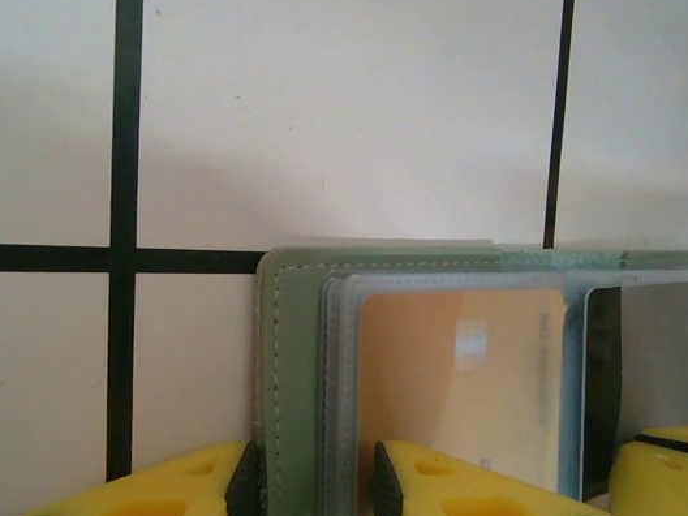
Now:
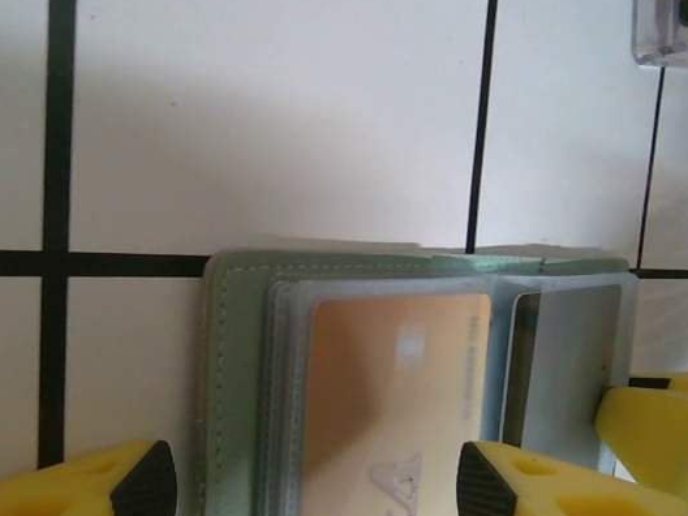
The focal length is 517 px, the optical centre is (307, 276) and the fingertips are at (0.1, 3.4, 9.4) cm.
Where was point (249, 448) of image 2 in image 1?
[309, 451]
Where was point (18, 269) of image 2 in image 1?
[88, 265]
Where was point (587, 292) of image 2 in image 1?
[678, 287]
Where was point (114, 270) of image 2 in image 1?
[177, 266]
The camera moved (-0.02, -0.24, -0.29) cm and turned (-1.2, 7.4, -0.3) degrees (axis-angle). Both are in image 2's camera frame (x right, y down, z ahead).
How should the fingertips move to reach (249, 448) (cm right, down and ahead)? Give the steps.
Match in image 1: (309, 451)
Lens distortion: small
Without the rotation = (309, 451) rotated by (1.2, -7.4, 0.3) degrees = (241, 440)
Parallax in x = 241 − 249 = -8 px, too small to triangulate
Estimated depth ≈ 9.6 cm
Right of the camera = (x − centre x) × depth / focal length = (249 − 307) × 9.6 / 517 = -1.1 cm
Down from the camera = (y − centre y) × depth / focal length = (448 − 276) × 9.6 / 517 = 3.2 cm
Offset = (right, down, depth) − fingertips = (-1.1, 3.2, 9.6) − (0.1, 3.4, 9.4) = (-1.2, -0.2, 0.2) cm
Between the fingers? yes
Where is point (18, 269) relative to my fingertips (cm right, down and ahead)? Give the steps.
Match in image 1: (88, 265)
Lens distortion: small
Without the rotation = (88, 265) rotated by (1.2, -7.4, 0.3) degrees = (4, 252)
Parallax in y = 252 − 269 = -17 px
Pixels from centre = 252 − 276 = -24 px
Depth = (focal length × move down − pixels from centre × move ahead) / parallax = (517 × (-0.24) − (-24) × (-0.29)) / (-17) = (-124.08 − 6.96) / (-17) = -131.04 / (-17) = 7.7 cm
Right of the camera = (x − centre x) × depth / focal length = (18 − 307) × 7.7 / 517 = -4.3 cm
Down from the camera = (y − centre y) × depth / focal length = (269 − 276) × 7.7 / 517 = -0.1 cm
Offset = (right, down, depth) − fingertips = (-4.3, -0.1, 7.7) − (0.1, 3.4, 9.4) = (-4.4, -3.5, -1.7) cm
Between the fingers? no
